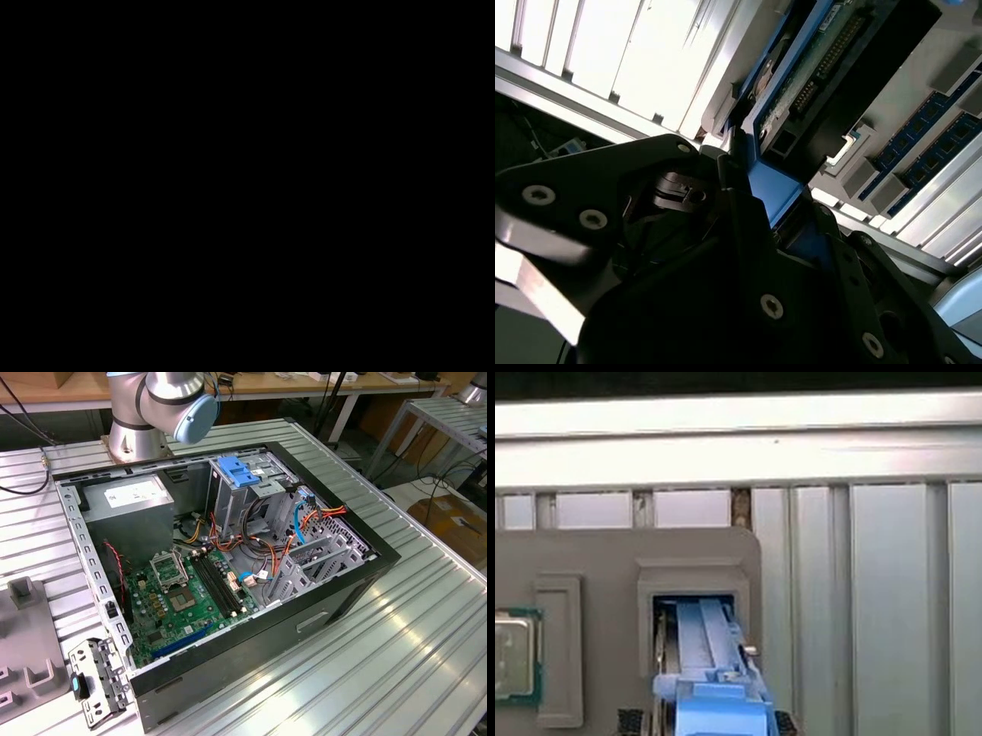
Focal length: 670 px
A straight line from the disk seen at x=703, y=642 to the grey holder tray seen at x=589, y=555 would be 9.0 centimeters long.
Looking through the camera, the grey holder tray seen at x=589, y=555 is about 26.4 centimeters away.
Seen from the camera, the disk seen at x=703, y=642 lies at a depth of 19.3 centimeters.
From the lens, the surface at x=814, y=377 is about 109.1 centimeters away.
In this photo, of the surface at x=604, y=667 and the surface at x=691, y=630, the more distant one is the surface at x=604, y=667.
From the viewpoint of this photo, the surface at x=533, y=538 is 26.2 centimeters away.
